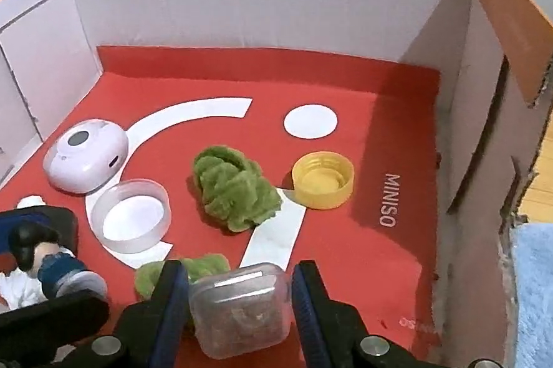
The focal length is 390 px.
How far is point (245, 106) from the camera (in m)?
0.249
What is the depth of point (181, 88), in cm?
27.4
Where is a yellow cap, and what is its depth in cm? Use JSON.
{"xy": [325, 174], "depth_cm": 18.8}
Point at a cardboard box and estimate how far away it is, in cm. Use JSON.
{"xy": [401, 3], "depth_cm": 18.8}
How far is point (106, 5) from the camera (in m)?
0.259
